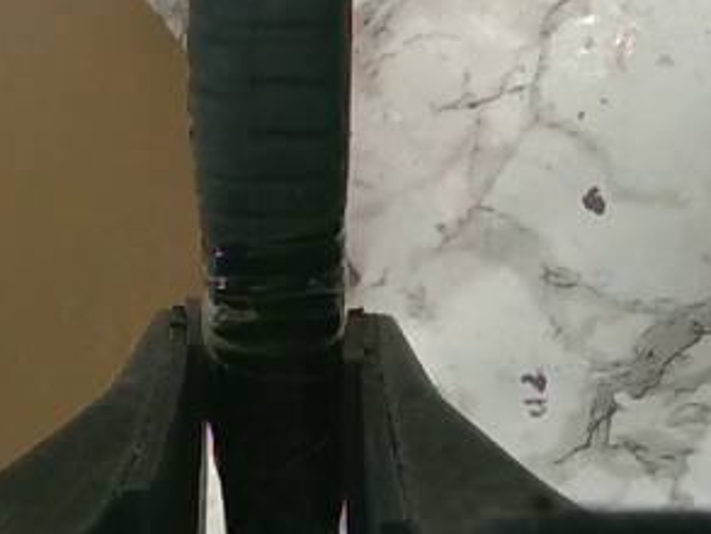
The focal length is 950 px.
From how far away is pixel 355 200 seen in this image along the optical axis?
37.5 cm

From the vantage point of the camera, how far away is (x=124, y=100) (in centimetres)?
35.3

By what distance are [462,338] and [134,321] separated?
13.1cm

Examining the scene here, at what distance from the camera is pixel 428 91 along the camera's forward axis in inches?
13.30

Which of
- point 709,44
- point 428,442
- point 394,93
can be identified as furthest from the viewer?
point 394,93

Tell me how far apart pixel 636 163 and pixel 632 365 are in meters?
0.08

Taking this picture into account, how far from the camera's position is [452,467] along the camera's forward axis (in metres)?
0.09

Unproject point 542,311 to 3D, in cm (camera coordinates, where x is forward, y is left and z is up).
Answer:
(35.1, -6.8, -1.6)

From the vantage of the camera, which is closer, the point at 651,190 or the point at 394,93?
the point at 651,190

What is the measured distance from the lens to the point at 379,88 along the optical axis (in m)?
0.35

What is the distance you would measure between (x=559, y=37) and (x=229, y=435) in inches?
9.30

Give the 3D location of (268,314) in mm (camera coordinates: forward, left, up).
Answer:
(113, 10, -5)

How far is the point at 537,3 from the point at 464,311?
0.12m

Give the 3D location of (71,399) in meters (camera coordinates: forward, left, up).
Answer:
(0.283, 0.084, -0.039)

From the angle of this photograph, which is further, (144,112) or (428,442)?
(144,112)

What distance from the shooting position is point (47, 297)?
29.5cm

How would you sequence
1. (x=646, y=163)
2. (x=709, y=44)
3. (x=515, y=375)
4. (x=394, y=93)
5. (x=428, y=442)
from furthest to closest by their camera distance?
(x=515, y=375) → (x=394, y=93) → (x=646, y=163) → (x=709, y=44) → (x=428, y=442)

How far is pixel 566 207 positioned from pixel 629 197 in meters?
0.02

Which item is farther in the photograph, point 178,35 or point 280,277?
point 178,35

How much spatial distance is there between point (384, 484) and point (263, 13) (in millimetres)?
47

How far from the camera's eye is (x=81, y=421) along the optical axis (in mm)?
99

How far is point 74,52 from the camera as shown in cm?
34.9

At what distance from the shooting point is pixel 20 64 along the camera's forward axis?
1.084 ft
